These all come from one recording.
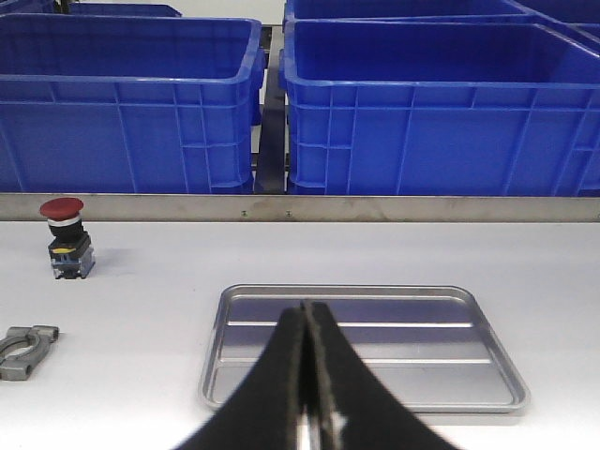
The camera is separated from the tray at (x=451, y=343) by 0.39m.
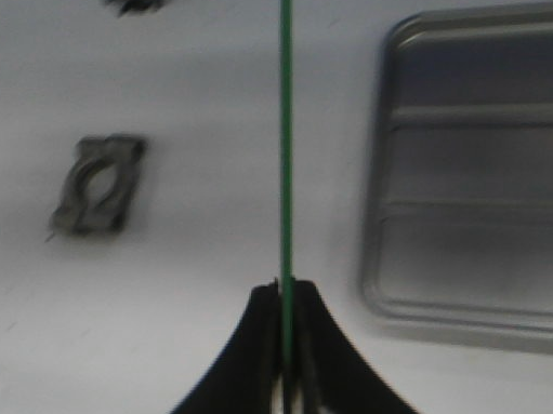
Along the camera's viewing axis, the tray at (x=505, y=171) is 0.24m out.
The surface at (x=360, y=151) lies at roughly 0.27m from the camera.
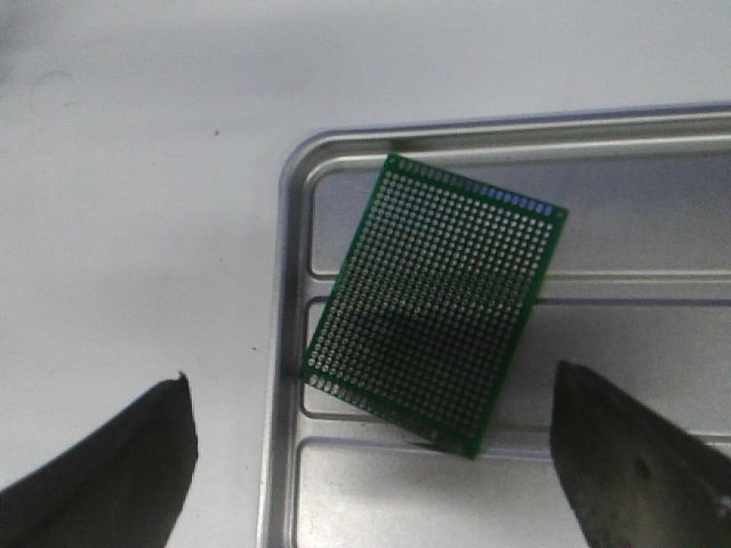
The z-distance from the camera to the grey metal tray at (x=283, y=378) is 0.18m.
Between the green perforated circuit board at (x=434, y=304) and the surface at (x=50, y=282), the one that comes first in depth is the green perforated circuit board at (x=434, y=304).
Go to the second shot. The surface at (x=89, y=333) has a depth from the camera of 0.28m.
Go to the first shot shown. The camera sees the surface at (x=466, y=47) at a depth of 0.78m.
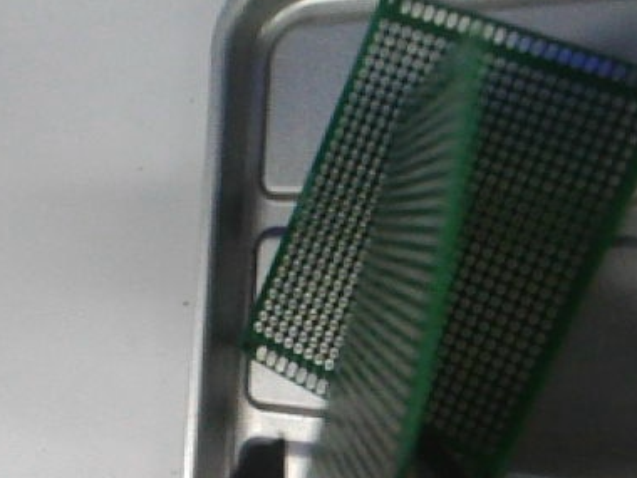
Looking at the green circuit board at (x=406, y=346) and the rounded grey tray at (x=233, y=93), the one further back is the rounded grey tray.
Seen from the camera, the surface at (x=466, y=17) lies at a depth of 0.16m.
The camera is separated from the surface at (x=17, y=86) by 0.21m.
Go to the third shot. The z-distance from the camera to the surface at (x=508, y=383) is 0.17m.
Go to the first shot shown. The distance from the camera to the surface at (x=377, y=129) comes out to 0.54m.
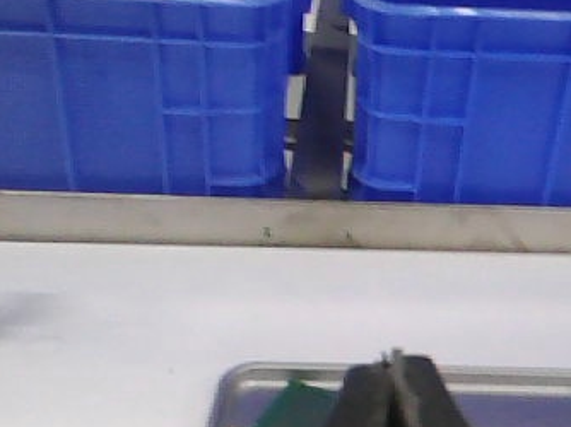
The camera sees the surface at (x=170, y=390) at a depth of 0.45m.
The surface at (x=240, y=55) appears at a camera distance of 0.55m.
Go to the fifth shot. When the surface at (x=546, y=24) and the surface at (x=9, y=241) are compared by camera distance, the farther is the surface at (x=9, y=241).
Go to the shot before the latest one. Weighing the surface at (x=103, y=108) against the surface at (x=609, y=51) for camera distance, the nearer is the surface at (x=609, y=51).
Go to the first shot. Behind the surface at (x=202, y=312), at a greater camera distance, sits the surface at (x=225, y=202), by 0.16m.
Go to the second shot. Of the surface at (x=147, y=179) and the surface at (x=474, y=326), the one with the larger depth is the surface at (x=147, y=179).
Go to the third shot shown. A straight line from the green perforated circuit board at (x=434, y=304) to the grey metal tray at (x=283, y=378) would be 0.05m long.
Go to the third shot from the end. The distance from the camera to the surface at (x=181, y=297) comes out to 0.20m.
